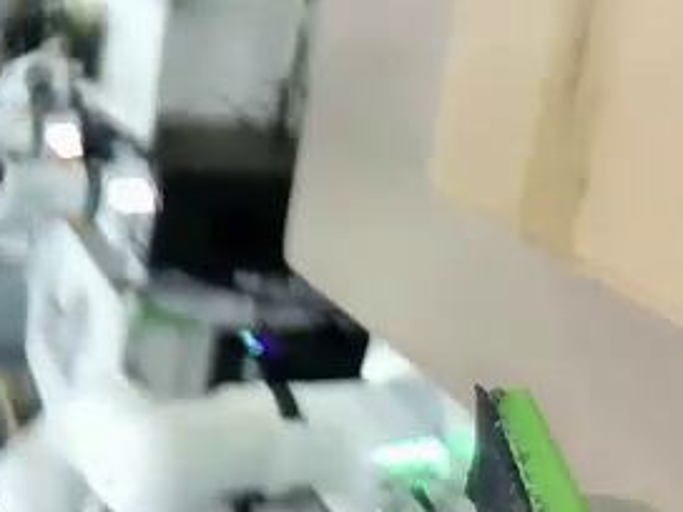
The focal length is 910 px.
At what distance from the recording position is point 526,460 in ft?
0.404

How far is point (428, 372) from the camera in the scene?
0.775 m

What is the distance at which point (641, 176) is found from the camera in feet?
1.446

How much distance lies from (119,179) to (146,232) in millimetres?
161

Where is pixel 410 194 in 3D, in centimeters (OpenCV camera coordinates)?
(6.2, -5.4, 81.1)

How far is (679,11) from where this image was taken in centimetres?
40.9

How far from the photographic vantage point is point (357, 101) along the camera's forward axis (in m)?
0.898

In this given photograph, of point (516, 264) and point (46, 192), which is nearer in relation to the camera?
point (516, 264)

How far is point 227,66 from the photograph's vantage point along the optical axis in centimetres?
294.9

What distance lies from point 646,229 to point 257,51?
263.2 centimetres

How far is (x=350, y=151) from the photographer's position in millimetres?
916

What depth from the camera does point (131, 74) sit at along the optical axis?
1833 millimetres

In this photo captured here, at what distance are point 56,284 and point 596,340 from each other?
1.944m

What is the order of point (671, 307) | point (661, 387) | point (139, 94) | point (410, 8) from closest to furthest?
point (671, 307)
point (661, 387)
point (410, 8)
point (139, 94)

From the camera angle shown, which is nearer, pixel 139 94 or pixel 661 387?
pixel 661 387

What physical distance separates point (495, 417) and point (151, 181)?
1760mm

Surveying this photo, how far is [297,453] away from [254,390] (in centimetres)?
7.6

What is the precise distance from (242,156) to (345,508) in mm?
1189

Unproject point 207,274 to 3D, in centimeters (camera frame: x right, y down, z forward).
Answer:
(-29.3, 4.2, 199.1)

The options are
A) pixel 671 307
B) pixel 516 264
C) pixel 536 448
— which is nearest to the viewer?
pixel 536 448

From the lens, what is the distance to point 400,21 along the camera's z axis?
0.829 meters

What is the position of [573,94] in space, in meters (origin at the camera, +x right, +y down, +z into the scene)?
(0.128, -0.086, 0.483)

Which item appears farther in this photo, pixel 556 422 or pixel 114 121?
pixel 114 121
